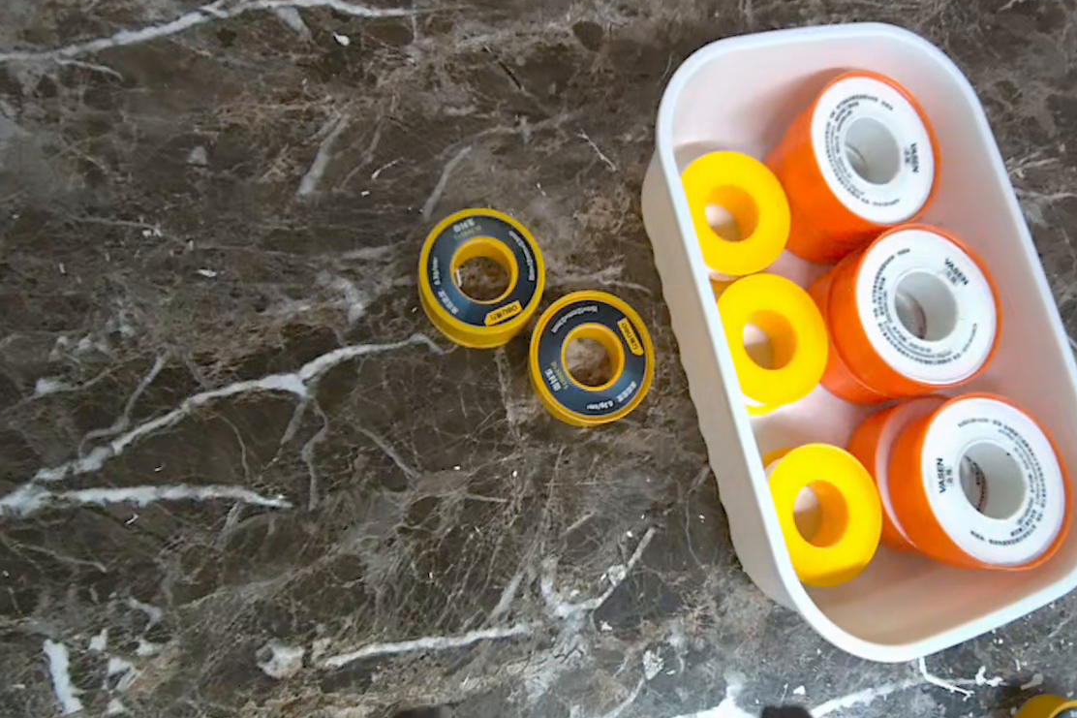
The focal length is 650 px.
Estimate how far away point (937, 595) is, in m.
0.28
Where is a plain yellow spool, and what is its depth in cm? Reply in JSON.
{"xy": [827, 549], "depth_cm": 28.5}
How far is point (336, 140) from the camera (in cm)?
29.9
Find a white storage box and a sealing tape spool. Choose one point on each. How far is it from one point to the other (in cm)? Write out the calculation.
White storage box: pixel (743, 85), depth ≈ 30.5 cm
Sealing tape spool: pixel (852, 162), depth ≈ 31.6 cm
Difference across the image ≈ 6.3 cm
Depth difference = 31.6 − 30.5 = 1.1 cm
Distance = √(difference across the image² + depth difference²) = √(6.3² + 1.1²) = 6.4 cm
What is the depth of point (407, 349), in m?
0.29
